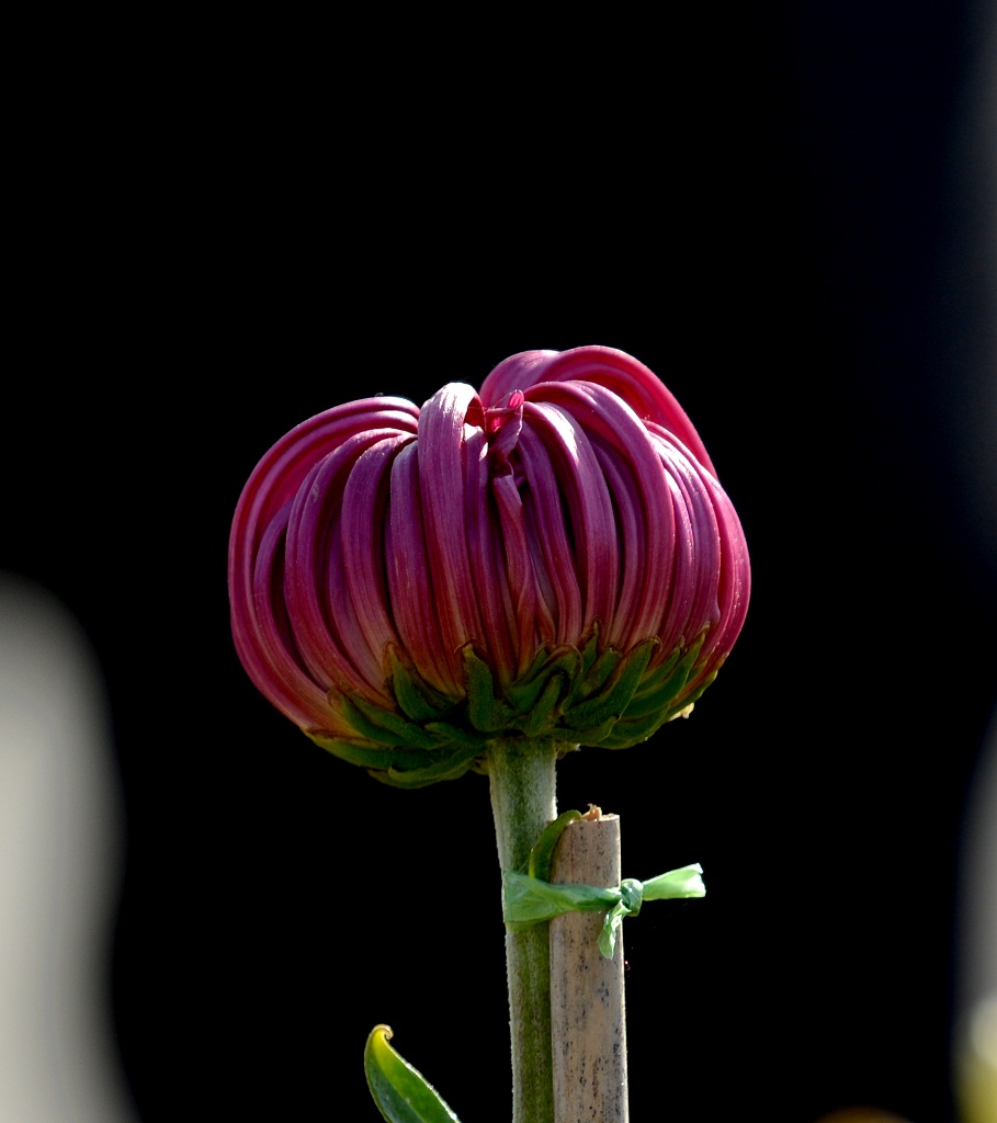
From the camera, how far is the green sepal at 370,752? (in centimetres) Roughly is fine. From the viewpoint of this photo, the green sepal at 370,752 is 25 centimetres away.
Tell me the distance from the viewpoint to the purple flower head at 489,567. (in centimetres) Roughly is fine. In this image, the depth of the purple flower head at 489,567 is roughly 24 centimetres.
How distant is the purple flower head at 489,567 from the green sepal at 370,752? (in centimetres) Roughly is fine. The distance from the green sepal at 370,752 to the purple flower head at 489,567 is 3 centimetres.
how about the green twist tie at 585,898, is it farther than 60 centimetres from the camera No
